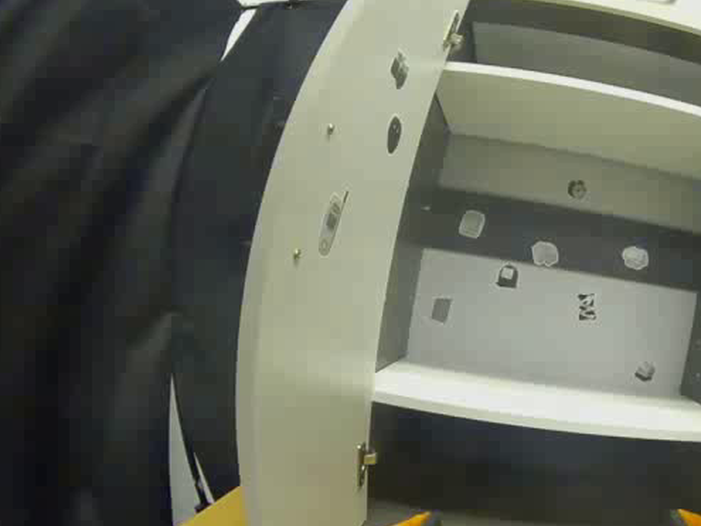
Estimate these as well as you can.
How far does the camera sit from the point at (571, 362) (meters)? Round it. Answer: about 0.67 meters
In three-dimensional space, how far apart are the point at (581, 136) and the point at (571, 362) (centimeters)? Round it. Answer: about 43 centimeters
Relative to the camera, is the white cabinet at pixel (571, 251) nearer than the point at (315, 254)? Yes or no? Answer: no
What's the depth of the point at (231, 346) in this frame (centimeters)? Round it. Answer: about 98 centimeters
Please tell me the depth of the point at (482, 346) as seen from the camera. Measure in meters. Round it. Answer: about 0.73 meters
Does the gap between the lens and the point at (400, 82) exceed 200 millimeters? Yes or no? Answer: yes
